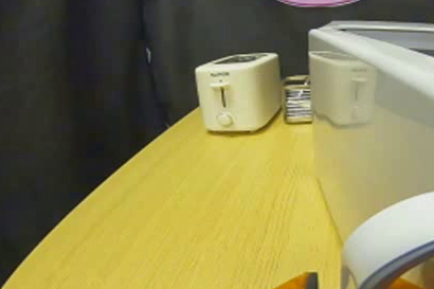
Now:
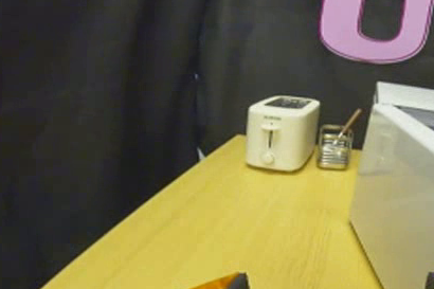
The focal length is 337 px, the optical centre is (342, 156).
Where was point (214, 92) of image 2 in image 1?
[167, 64]
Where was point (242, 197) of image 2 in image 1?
[200, 165]
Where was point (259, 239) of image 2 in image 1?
[214, 209]
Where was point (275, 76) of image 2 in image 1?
[227, 38]
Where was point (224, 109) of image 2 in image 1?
[181, 79]
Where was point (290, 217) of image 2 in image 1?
[250, 181]
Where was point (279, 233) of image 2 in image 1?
[237, 199]
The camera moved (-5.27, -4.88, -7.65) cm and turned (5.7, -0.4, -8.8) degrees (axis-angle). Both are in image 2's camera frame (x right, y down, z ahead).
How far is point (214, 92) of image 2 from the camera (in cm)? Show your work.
Same point in image 1: (167, 64)
Lens distortion: too large to triangulate
Depth by eye ≈ 89.3 cm
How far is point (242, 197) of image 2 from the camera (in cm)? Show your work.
Same point in image 1: (200, 165)
Lens distortion: too large to triangulate
Depth by eye ≈ 60.2 cm
